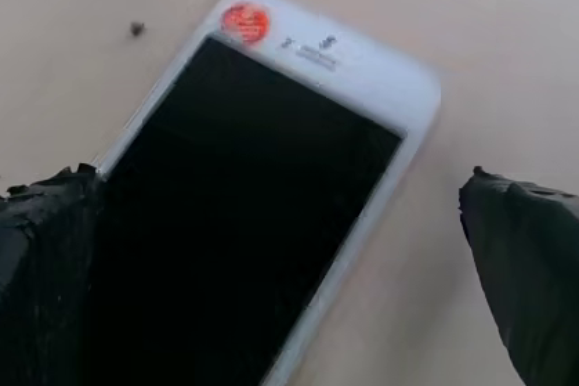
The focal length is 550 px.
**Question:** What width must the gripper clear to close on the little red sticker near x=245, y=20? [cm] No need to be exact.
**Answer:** 1 cm

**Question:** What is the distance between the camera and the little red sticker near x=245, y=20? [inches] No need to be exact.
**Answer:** 5 in

